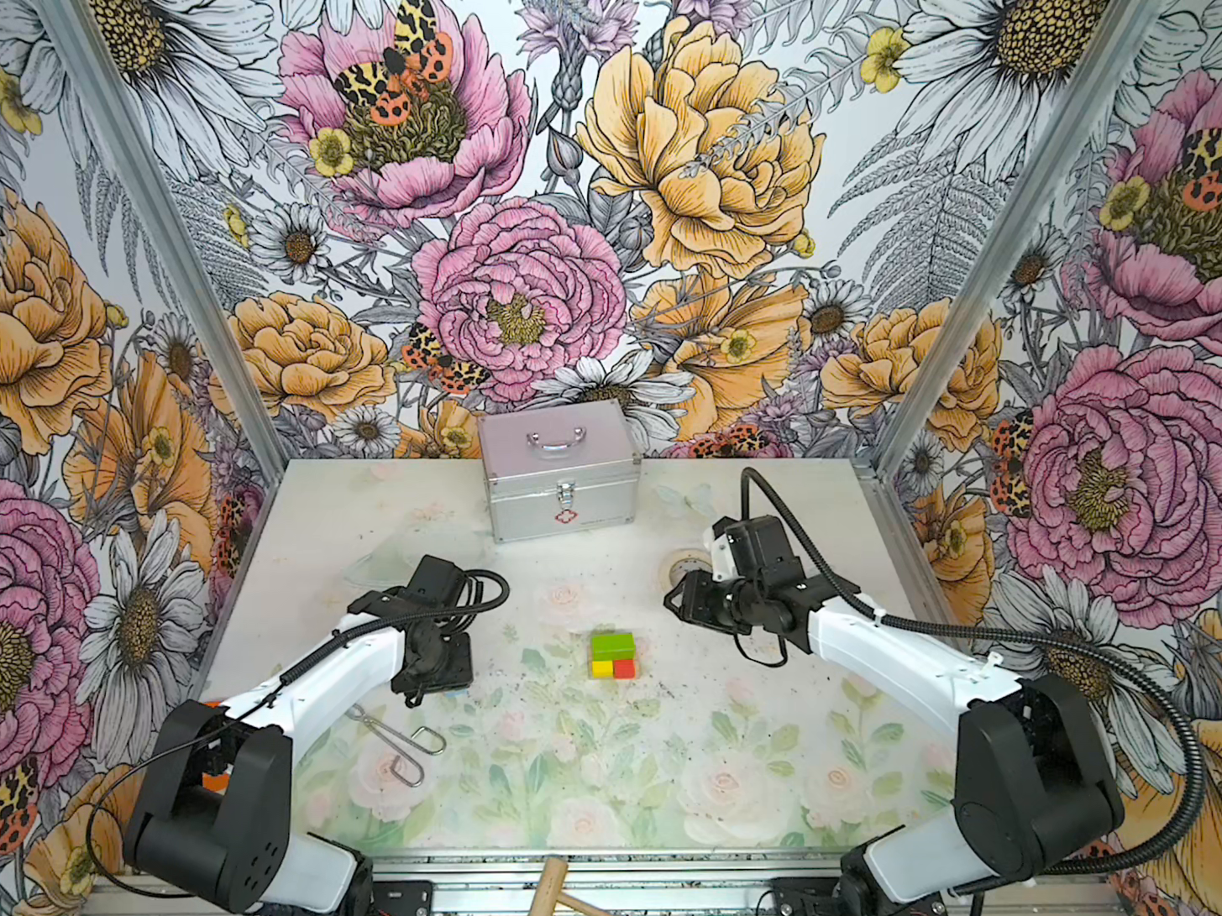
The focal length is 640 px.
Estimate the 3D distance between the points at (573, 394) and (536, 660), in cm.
47.9
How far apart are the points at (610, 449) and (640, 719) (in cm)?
42.4
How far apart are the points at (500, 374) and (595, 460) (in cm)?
24.3
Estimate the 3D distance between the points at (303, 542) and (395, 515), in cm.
16.2
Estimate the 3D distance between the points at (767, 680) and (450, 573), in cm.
52.0
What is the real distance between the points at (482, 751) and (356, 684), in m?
0.37
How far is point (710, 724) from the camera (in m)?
0.91
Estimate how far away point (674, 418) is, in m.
1.20
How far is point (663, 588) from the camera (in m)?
1.03
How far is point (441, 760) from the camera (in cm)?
87.2
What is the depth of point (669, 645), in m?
0.99
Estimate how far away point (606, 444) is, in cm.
104.9
